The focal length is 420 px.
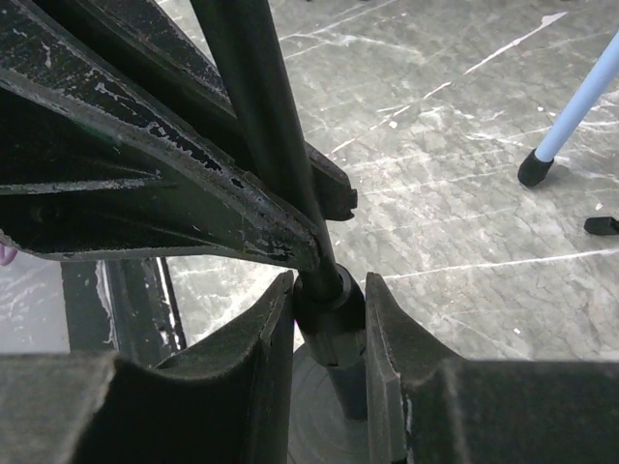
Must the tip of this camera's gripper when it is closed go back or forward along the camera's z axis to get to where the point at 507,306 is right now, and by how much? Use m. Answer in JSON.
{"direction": "forward", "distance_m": 0.137}

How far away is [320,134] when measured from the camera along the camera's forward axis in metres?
0.402

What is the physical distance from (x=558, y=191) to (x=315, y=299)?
0.259 meters

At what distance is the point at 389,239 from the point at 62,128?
0.897ft

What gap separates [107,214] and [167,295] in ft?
1.027

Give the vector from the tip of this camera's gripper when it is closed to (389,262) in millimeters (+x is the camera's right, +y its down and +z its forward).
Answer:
(56, 6, 184)

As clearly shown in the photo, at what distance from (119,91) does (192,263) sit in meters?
0.344

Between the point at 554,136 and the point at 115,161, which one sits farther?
the point at 554,136

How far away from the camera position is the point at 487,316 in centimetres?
28.9

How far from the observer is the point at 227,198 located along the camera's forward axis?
89 millimetres

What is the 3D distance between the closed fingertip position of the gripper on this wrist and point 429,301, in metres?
0.184

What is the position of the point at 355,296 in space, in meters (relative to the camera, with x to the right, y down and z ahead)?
(0.014, 0.019, 0.125)

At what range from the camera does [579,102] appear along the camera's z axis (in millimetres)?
242

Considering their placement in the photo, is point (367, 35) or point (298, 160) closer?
point (298, 160)

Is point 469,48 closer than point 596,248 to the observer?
No

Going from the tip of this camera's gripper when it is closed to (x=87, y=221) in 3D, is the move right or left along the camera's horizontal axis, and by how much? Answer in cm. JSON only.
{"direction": "left", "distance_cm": 6.7}

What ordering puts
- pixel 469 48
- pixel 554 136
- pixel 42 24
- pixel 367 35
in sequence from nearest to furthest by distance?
pixel 42 24, pixel 554 136, pixel 469 48, pixel 367 35

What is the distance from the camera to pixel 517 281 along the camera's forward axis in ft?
0.946

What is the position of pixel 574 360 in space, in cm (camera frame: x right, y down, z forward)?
(17.4, 8.4, 25.9)

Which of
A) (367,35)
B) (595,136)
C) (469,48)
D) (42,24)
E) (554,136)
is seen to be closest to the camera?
(42,24)

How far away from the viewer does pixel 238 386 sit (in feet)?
0.210

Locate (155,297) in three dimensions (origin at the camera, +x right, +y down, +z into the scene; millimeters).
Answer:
(-146, 63, 416)

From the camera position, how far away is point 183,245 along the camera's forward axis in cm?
10.9

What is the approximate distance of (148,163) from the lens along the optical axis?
3.56 inches

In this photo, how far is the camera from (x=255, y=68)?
0.071m

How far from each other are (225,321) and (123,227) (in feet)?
0.901
